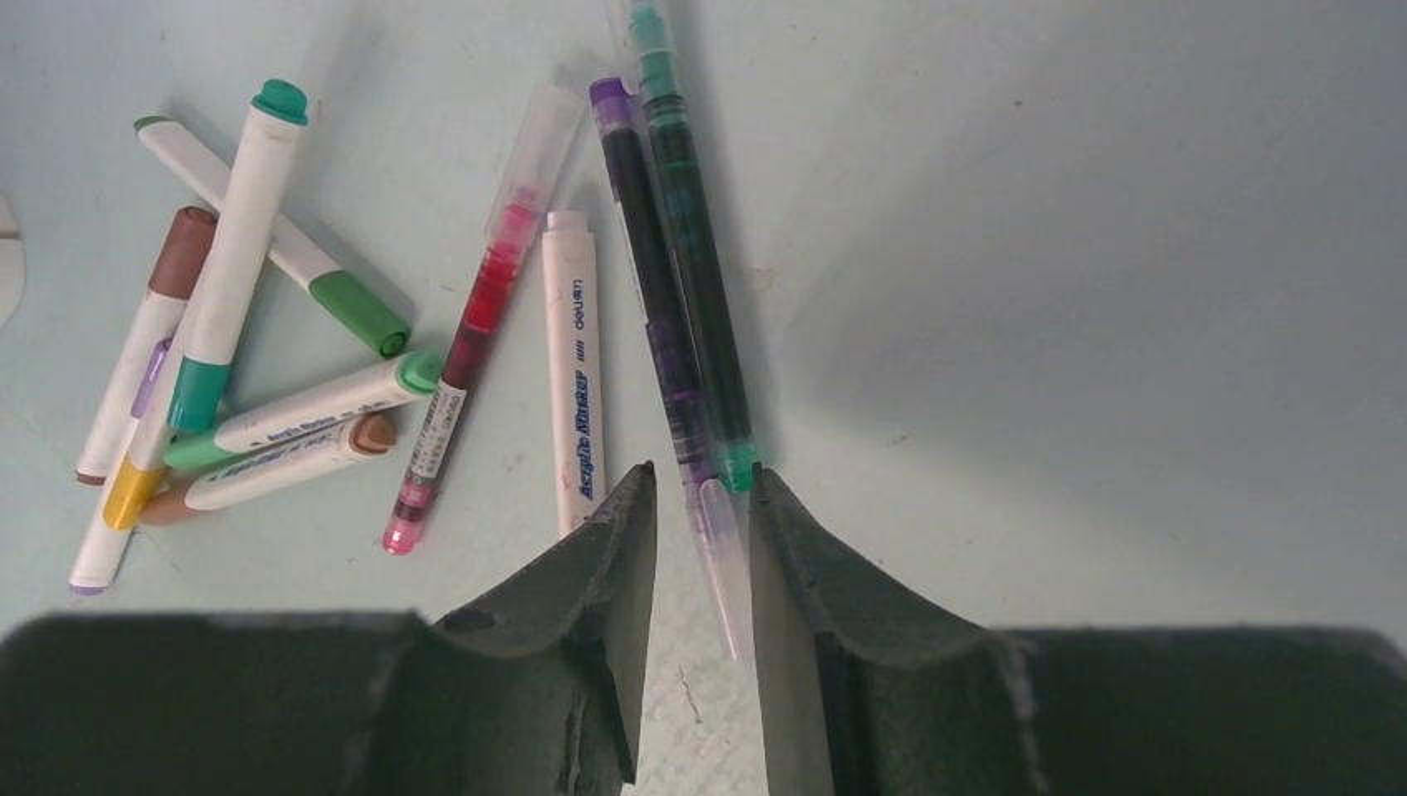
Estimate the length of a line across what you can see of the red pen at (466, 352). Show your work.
Physical size ≈ 13.9 cm
Edge pixels: (394, 552), (562, 89)
Apparent size = √((562 − 394)² + (552 − 89)²) = 493 px
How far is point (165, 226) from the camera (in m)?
0.245
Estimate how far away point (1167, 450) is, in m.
0.138
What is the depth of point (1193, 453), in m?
0.137
